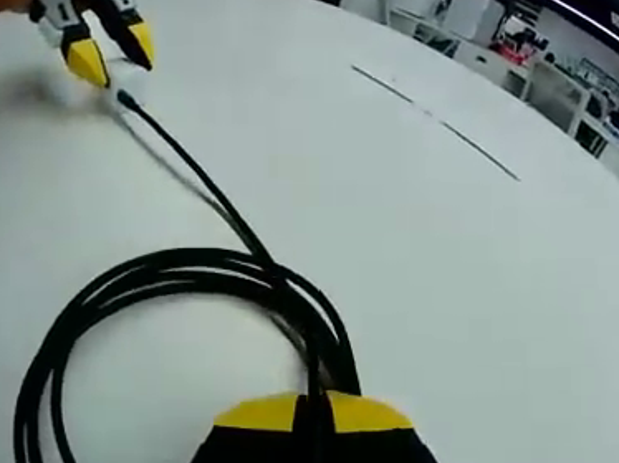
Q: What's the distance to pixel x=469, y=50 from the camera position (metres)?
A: 1.976 m.
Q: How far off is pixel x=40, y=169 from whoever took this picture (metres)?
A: 0.184 m.
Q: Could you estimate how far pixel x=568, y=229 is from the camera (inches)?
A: 12.3 in.
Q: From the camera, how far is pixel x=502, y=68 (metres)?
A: 1.872 m.
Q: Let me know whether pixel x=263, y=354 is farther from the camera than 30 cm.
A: No.
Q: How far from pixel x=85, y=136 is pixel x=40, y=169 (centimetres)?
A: 4.8 cm.
